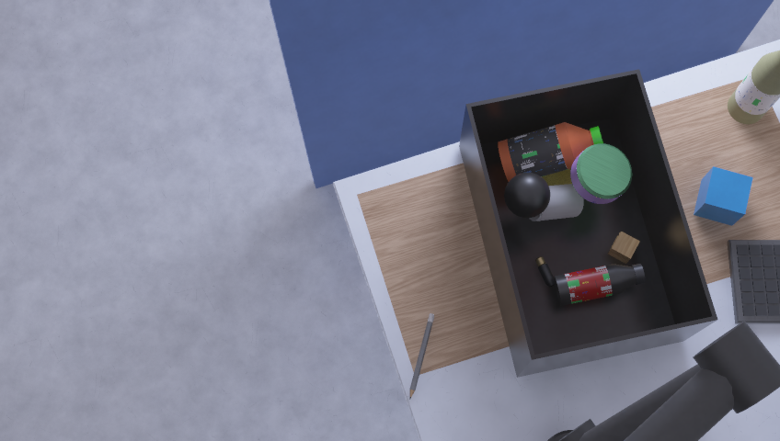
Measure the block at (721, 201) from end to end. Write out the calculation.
Real size ~ 8.0 cm
Edge pixels: (716, 220), (730, 171)
Apparent size = sqrt((730 - 716)**2 + (220 - 171)**2) = 51 px
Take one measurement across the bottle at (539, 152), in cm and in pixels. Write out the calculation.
Real size ~ 15.2 cm
Edge pixels: (502, 164), (601, 135)
Apparent size = sqrt((601 - 502)**2 + (164 - 135)**2) = 103 px
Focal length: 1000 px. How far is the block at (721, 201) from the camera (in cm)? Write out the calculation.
Distance = focal length * real size / apparent size = 1000 * 8.0 / 51 = 156.9 cm
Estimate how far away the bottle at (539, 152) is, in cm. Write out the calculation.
Distance = focal length * real size / apparent size = 1000 * 15.2 / 103 = 147.6 cm
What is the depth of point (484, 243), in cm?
155.1
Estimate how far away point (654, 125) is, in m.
1.434
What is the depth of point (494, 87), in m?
2.112
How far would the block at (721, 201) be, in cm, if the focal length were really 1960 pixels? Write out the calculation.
Distance = focal length * real size / apparent size = 1960 * 8.0 / 51 = 307.5 cm
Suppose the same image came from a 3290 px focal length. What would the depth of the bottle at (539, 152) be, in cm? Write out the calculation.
Distance = focal length * real size / apparent size = 3290 * 15.2 / 103 = 485.5 cm
